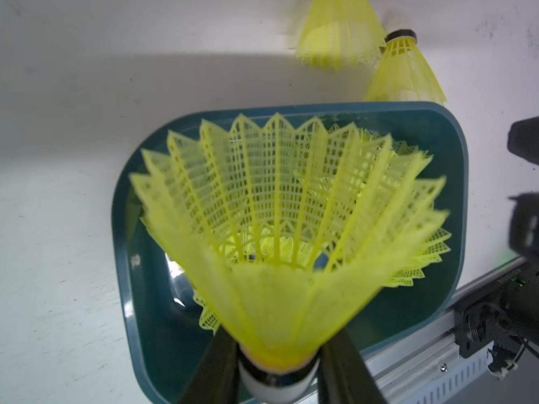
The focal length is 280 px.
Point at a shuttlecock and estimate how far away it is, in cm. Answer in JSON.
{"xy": [342, 35], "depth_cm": 19.1}
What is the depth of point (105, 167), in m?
0.177
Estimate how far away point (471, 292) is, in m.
0.344
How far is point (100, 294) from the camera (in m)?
0.185
